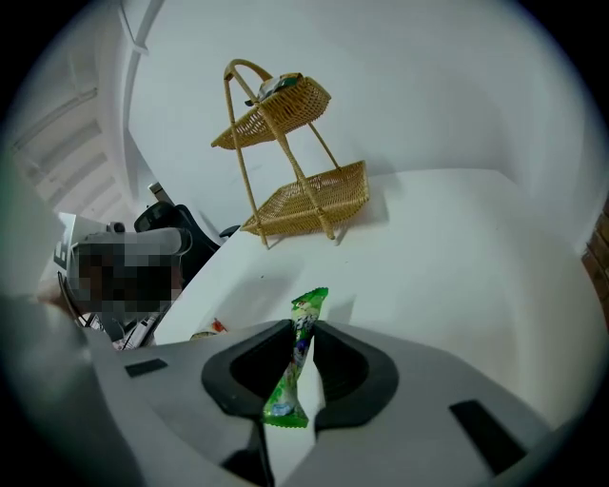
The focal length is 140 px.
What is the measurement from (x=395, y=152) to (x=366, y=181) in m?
0.26

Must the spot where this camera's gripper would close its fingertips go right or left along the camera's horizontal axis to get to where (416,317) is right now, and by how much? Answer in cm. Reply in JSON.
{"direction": "right", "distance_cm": 10.8}

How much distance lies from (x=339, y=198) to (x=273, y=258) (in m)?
0.18

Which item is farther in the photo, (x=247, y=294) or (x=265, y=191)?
(x=265, y=191)

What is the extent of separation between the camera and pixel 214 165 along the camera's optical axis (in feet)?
2.11

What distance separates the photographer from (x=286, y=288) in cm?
19.4

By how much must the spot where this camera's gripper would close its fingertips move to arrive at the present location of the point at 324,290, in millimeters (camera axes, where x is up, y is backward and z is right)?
(16, -15, 24)

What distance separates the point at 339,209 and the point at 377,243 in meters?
0.07

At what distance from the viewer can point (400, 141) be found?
30.0 centimetres

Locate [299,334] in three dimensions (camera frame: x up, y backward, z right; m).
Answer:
(-0.064, -0.098, -0.004)

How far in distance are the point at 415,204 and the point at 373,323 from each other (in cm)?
21.8

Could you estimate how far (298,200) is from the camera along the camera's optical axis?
376 mm

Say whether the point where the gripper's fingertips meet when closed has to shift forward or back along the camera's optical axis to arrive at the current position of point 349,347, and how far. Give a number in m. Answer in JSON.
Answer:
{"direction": "back", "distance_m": 0.044}

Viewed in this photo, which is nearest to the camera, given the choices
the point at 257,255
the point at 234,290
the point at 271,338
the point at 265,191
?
the point at 271,338

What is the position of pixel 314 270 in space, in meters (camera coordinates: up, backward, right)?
(-0.031, -0.199, 0.014)

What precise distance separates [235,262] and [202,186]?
0.87 metres

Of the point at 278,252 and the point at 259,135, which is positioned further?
the point at 278,252

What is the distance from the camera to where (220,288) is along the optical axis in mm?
259

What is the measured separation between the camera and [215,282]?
0.28m

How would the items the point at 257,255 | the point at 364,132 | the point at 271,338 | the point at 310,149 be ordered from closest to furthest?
the point at 271,338, the point at 257,255, the point at 364,132, the point at 310,149

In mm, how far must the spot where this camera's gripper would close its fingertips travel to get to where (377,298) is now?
87

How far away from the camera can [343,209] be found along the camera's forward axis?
0.633 ft

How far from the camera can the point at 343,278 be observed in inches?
6.74

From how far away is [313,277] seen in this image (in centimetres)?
19.1

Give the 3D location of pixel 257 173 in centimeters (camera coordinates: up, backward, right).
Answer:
(33.7, -58.7, -21.0)

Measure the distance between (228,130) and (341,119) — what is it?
1.081 feet

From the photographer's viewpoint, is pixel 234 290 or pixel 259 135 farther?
pixel 234 290
